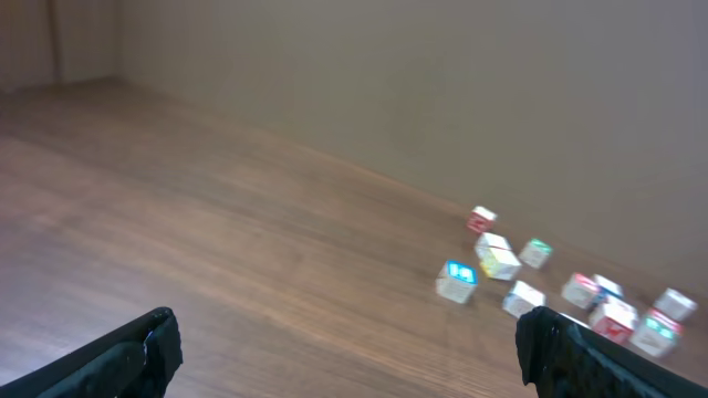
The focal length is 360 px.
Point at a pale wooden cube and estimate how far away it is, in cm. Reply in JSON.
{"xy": [524, 297], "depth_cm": 39.6}
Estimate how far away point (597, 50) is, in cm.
49.3
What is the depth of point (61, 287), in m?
0.264
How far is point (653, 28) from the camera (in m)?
0.471
